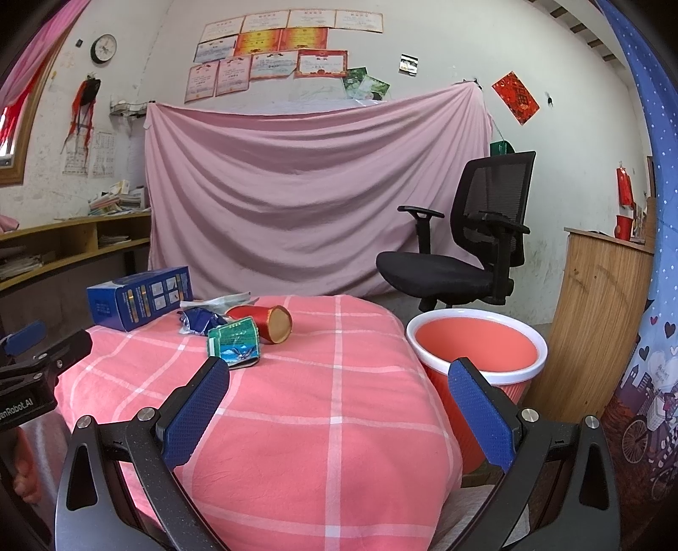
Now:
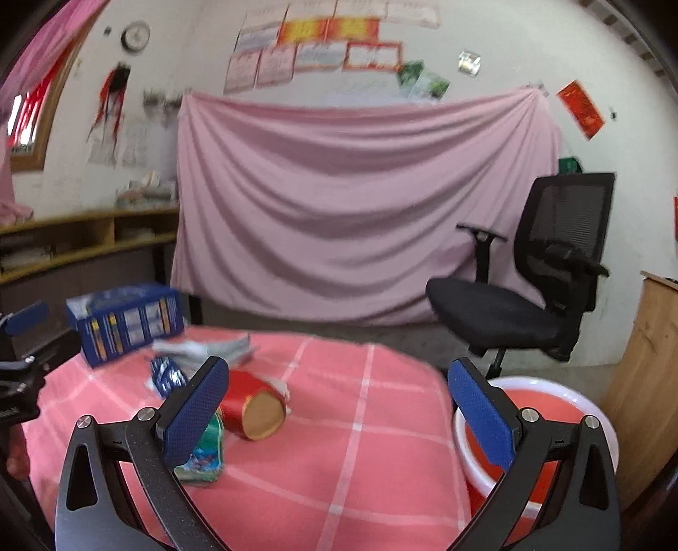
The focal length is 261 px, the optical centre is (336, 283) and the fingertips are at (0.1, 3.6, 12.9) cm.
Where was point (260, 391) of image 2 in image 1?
[276, 307]
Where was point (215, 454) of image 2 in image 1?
[255, 347]
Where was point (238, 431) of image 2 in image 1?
[265, 336]
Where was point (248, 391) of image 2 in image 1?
[268, 309]
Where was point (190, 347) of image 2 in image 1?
[210, 302]
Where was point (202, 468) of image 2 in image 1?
[246, 358]
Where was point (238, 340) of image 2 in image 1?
[243, 294]
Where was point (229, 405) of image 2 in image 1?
[258, 318]
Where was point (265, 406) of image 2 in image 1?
[280, 318]
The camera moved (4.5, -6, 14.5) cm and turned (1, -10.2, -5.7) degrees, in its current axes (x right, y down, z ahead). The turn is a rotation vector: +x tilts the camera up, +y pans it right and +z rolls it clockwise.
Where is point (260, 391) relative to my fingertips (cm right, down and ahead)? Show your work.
In image 1: (276, 307)
Lens distortion: too large to triangulate
Depth ≈ 20.7 cm
Right of the camera ≈ -6.6 cm
Down from the camera ≈ 9.4 cm
Offset = (right, down, depth) - fingertips = (-6.6, 9.4, 20.7) - (0.1, 3.6, 12.9) = (-6.7, 5.8, 7.8) cm
Between the fingers? no
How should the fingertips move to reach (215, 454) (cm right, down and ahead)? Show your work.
In image 1: (255, 347)
Lens distortion: too large to triangulate
Depth ≈ 15.7 cm
Right of the camera ≈ -9.5 cm
Down from the camera ≈ 13.6 cm
Offset = (right, down, depth) - fingertips = (-9.5, 13.6, 15.7) - (0.1, 3.6, 12.9) = (-9.6, 10.0, 2.8) cm
Between the fingers? no
